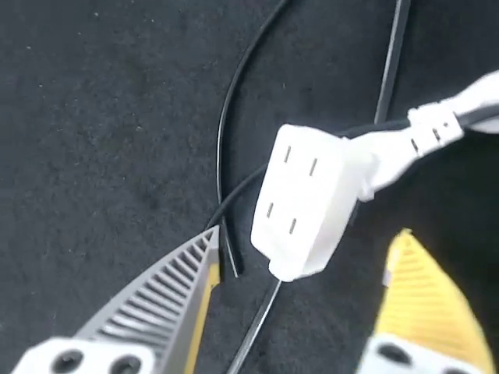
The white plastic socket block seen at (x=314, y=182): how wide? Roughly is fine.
Roughly 3 centimetres

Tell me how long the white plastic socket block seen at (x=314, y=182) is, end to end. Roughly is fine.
Roughly 5 centimetres

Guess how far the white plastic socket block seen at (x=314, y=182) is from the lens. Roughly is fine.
Roughly 11 centimetres

